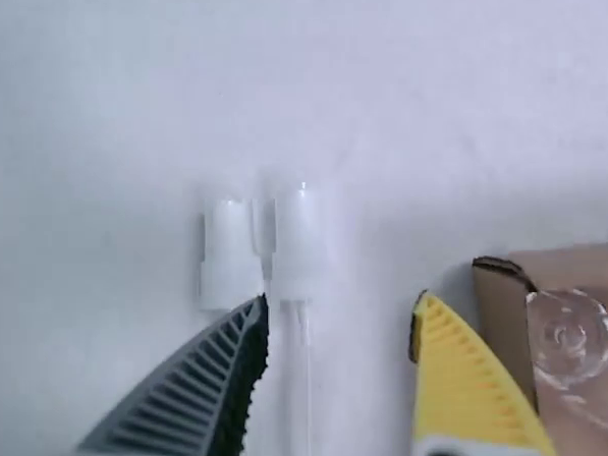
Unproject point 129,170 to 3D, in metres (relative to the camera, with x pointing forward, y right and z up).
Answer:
(0.160, -0.061, 0.020)

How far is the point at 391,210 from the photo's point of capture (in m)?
0.163

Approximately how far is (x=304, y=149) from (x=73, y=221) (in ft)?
0.278

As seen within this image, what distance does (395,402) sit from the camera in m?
0.164

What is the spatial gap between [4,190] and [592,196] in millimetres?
202

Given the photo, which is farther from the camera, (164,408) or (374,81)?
(374,81)

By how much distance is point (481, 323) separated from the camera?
16.1 centimetres

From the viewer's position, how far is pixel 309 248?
162 mm

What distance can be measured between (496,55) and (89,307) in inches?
6.57

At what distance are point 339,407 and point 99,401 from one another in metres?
0.086

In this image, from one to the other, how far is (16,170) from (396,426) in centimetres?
16.1

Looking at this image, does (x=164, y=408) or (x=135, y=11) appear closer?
(x=164, y=408)

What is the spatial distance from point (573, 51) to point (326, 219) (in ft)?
0.332

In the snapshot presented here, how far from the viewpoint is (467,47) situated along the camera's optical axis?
0.162 m

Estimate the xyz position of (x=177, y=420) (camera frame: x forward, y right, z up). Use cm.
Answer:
(8.9, -2.4, -3.7)

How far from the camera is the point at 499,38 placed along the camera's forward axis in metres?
0.161

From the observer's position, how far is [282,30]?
0.531 feet

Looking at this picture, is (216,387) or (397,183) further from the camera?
(397,183)

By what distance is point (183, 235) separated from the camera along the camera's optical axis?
0.160m

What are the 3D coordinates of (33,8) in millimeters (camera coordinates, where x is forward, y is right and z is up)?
(160, -96, 77)

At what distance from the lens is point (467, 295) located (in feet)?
0.530
